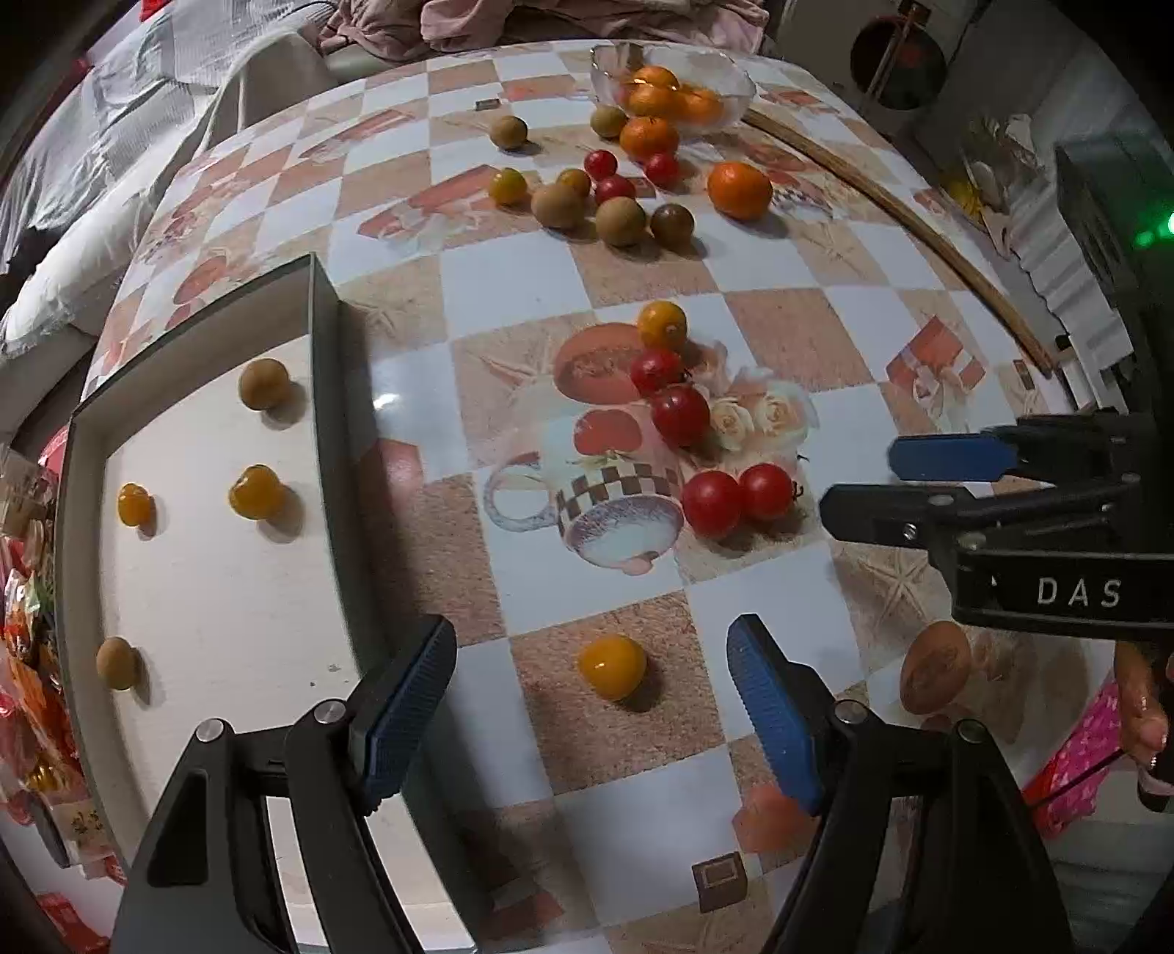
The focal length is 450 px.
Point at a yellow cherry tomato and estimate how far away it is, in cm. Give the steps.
Location: (613, 664)
Endpoints: (590, 685), (639, 645)
Size in pixels = √((639 - 590)² + (685 - 645)²) = 63 px
True size ≈ 2.0 cm
Distance from the camera = focal length · true size / size in pixels = 450 · 2.0 / 63 = 14.3 cm
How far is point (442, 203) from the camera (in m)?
0.213
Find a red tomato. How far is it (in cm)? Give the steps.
Location: (711, 498)
Endpoints: (702, 472), (724, 537)
Size in pixels = √((724 - 702)² + (537 - 472)²) = 69 px
True size ≈ 2.4 cm
Distance from the camera = focal length · true size / size in pixels = 450 · 2.4 / 69 = 15.7 cm
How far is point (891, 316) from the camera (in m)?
0.209
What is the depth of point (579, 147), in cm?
23.5
